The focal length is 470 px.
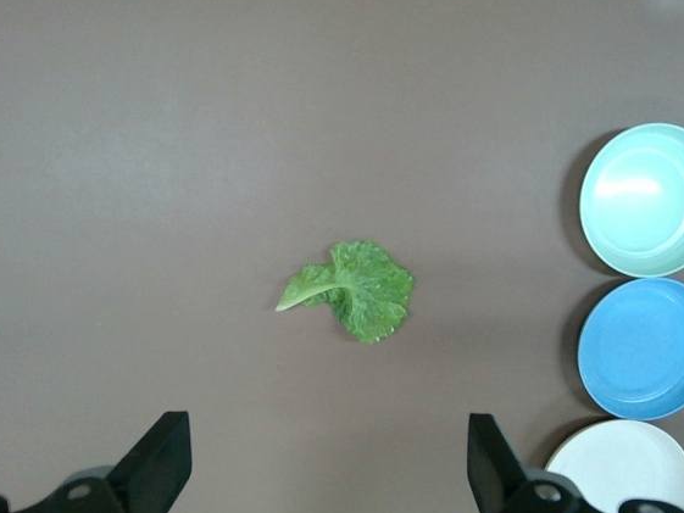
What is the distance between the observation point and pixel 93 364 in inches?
24.11

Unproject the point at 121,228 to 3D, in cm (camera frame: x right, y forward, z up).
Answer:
(-27.4, 59.6, 3.5)

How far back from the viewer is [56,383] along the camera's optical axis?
613 millimetres

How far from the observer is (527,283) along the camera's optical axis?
0.63m

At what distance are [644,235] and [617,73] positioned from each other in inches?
8.51

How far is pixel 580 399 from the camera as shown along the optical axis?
2.118ft

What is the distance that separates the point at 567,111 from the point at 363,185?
0.28m

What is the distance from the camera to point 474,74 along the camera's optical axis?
595 millimetres

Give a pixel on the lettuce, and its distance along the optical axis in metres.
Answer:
(352,289), 0.592 metres

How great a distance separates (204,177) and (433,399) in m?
0.42

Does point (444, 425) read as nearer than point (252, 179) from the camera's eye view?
No

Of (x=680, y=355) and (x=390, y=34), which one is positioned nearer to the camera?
(x=390, y=34)

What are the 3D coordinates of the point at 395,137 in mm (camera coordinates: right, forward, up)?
(68, 599, 151)

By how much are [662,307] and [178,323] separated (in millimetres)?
649

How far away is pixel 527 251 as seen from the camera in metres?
0.62

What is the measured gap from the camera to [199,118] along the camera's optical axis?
587mm

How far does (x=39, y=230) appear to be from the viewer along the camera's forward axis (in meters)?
0.59
